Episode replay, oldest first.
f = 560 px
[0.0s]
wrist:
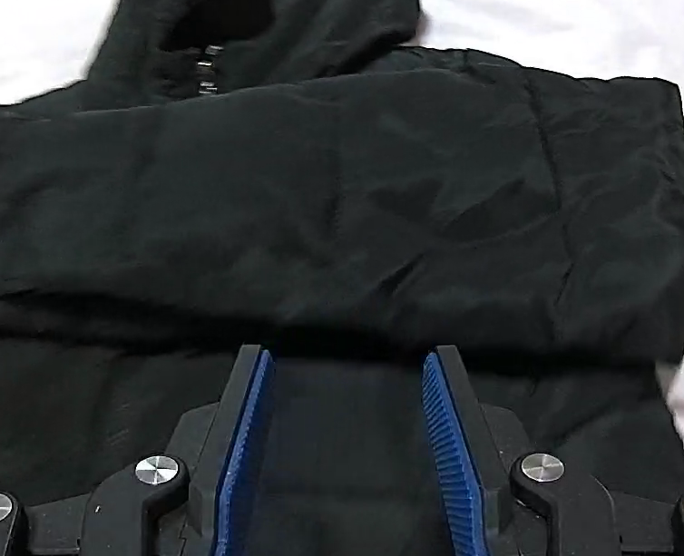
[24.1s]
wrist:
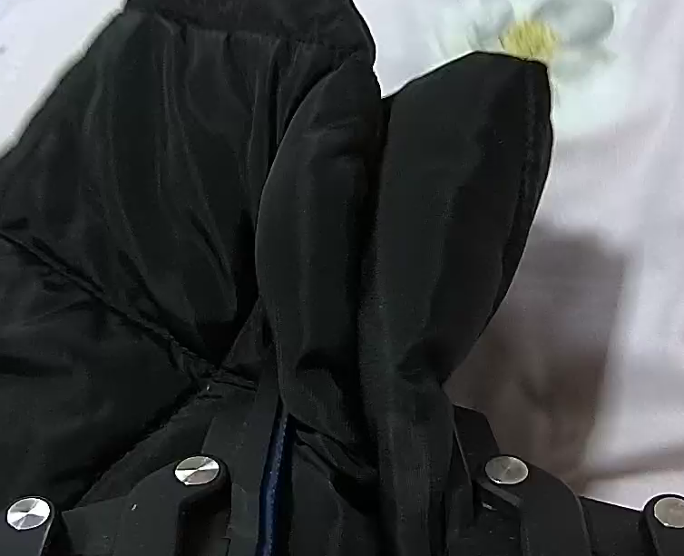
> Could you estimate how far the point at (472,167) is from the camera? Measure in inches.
4.2 in.
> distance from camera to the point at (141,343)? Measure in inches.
6.3 in.
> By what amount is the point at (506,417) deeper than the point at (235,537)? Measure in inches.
3.3 in.
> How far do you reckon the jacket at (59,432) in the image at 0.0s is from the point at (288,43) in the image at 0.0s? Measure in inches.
10.3 in.
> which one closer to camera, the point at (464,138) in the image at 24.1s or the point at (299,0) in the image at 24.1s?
The point at (464,138) in the image at 24.1s.
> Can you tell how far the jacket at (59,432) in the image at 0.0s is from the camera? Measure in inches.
8.7 in.
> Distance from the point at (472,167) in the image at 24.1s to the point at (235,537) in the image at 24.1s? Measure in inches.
3.1 in.
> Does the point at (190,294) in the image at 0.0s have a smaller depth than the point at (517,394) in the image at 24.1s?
No.
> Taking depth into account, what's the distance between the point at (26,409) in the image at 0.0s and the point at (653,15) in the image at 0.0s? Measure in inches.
20.4 in.
